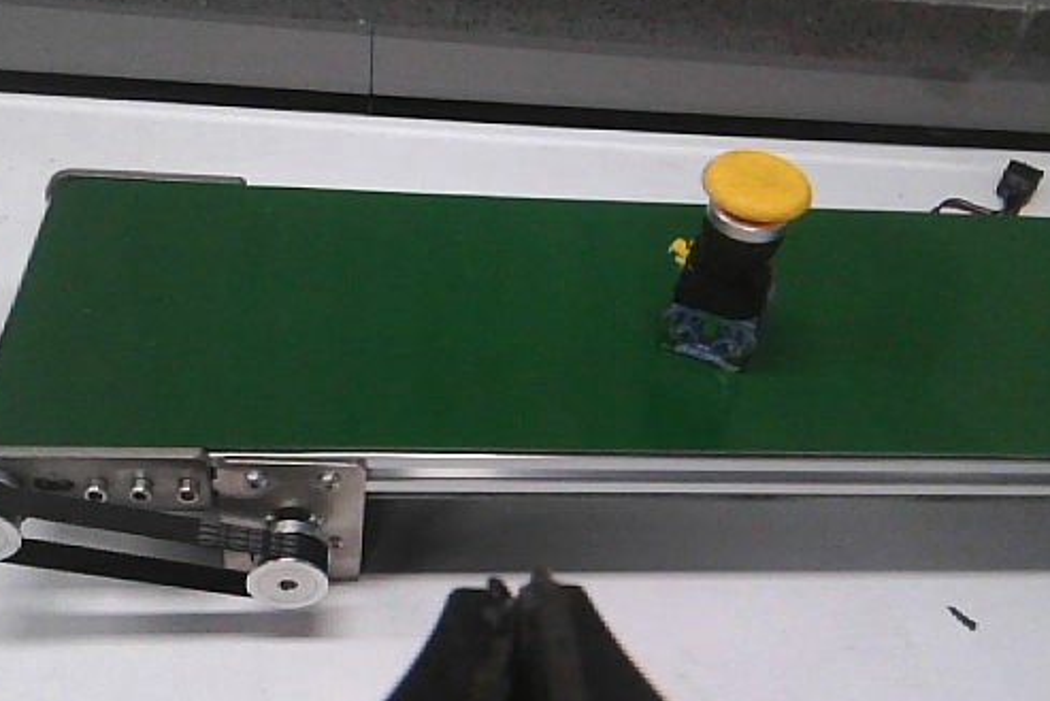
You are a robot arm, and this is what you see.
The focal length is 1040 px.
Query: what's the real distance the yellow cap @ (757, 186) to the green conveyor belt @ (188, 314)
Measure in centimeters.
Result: 21.0 cm
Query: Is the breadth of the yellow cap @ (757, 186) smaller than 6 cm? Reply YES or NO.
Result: YES
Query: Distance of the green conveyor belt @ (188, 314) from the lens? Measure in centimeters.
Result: 38.8 cm
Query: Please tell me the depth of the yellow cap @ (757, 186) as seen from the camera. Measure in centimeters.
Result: 36.3 cm
